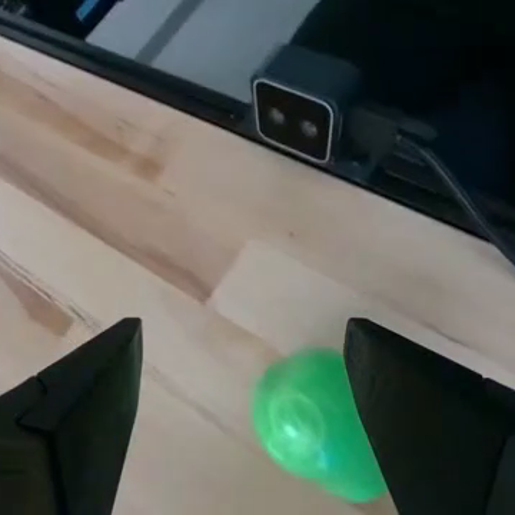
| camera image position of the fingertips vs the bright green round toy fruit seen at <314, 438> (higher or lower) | higher |
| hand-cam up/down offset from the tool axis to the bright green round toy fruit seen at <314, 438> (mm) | down 55 |
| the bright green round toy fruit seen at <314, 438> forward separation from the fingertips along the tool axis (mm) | 31 |
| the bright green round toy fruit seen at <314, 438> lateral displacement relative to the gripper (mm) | right 25 |
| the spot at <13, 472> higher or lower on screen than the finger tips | lower |
